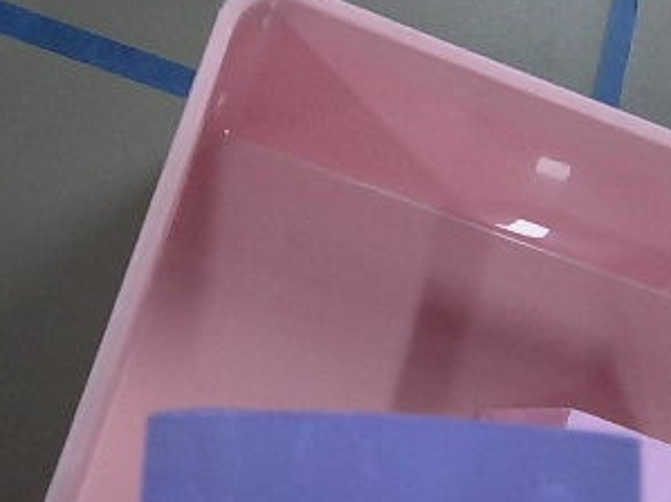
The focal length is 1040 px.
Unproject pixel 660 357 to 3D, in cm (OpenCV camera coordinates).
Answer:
(10.5, 3.4, 34.8)

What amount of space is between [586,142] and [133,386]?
0.146 meters

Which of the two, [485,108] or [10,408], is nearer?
[485,108]

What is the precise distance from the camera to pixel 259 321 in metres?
0.318

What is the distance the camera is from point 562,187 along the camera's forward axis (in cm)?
29.1

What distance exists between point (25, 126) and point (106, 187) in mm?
31

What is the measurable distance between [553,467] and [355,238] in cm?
17.5

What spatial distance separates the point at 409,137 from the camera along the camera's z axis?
0.288 m

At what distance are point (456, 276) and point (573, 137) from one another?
8.7cm

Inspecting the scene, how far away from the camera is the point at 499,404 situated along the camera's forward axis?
333mm

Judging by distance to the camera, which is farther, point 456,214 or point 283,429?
point 456,214

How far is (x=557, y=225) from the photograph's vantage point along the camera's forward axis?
12.73 inches

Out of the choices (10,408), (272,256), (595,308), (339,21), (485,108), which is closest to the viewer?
(339,21)

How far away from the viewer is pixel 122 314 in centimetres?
21.2

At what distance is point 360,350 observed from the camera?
0.324 m

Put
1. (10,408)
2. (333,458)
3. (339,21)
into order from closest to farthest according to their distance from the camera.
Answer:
1. (333,458)
2. (339,21)
3. (10,408)

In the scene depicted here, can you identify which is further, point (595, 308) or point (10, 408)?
point (595, 308)

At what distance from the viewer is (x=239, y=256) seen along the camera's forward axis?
318mm

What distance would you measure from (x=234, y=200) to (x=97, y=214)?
0.042 m

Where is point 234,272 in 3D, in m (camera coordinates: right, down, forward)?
(-0.031, 0.006, 0.317)

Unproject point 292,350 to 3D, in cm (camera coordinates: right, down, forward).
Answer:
(-1.3, 3.0, 31.9)

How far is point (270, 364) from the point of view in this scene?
12.47 inches

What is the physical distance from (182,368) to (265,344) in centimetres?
2.6
